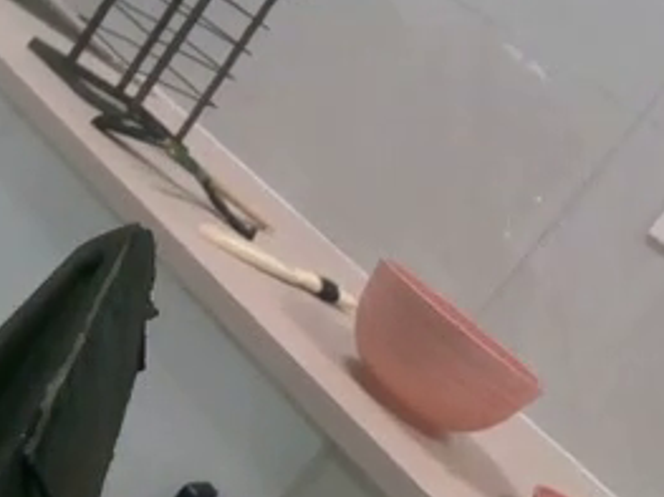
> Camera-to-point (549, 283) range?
100.7cm
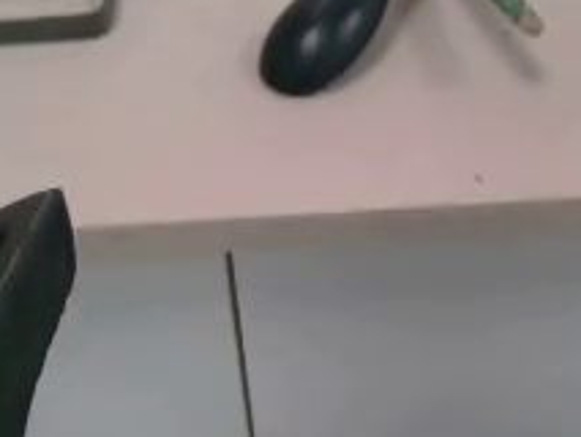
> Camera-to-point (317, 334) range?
37.5cm
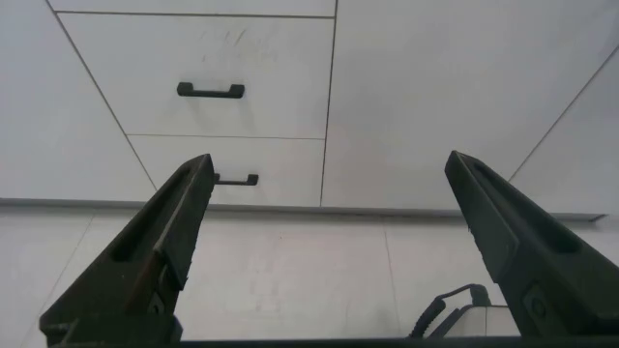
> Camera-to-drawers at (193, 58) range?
45.9cm
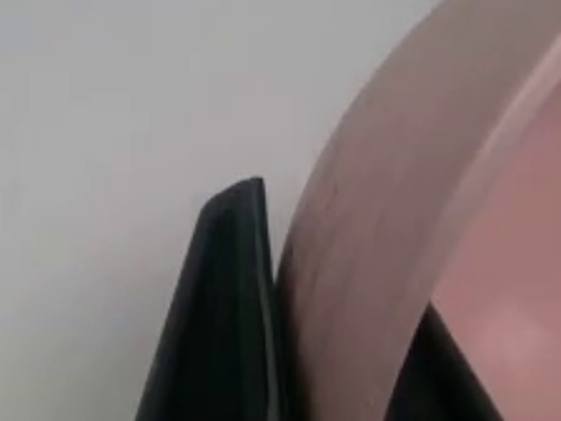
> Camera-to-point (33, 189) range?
39.0cm
